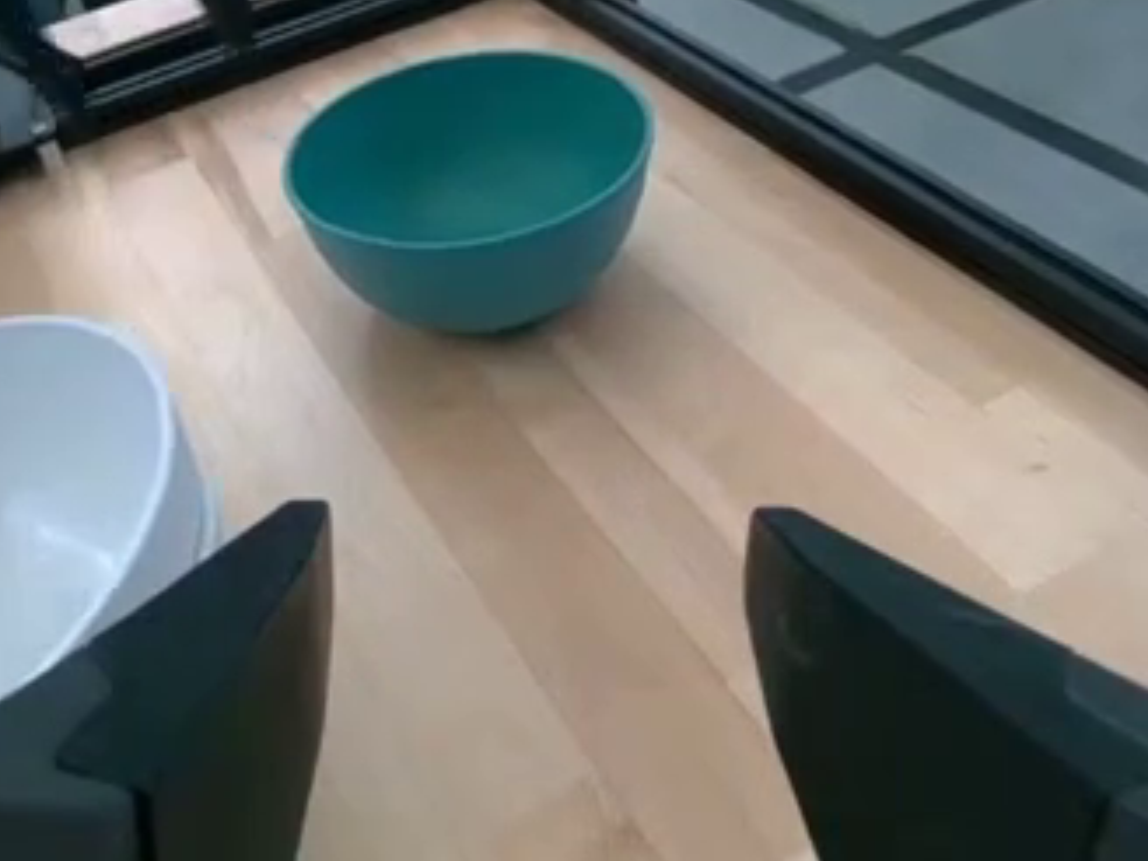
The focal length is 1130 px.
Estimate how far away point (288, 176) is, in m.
0.453
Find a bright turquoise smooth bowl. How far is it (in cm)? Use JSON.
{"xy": [467, 169], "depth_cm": 52.9}
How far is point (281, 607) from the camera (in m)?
0.083
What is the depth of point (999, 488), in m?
0.373
